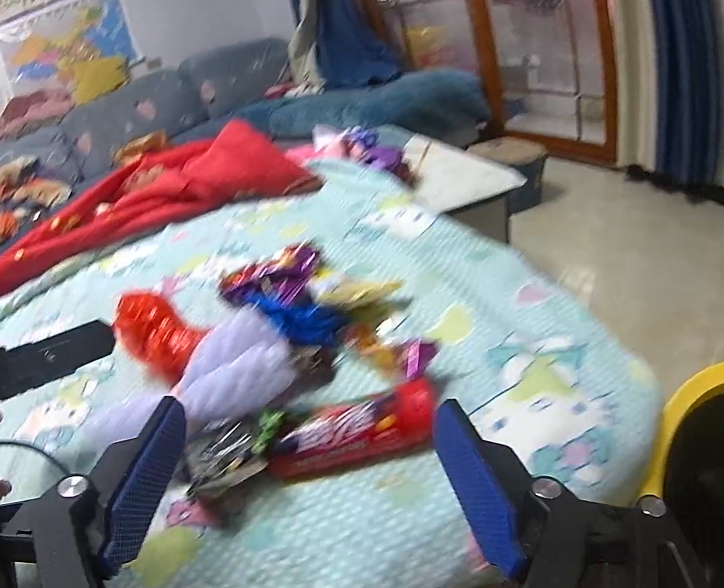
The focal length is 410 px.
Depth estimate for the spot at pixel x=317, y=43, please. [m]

2.222 m

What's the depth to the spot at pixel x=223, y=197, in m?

0.580 m

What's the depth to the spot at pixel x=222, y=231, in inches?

20.0 in

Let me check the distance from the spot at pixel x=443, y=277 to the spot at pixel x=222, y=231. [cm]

31.3 cm

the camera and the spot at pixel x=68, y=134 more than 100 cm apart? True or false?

True

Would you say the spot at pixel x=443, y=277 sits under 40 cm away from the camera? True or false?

True

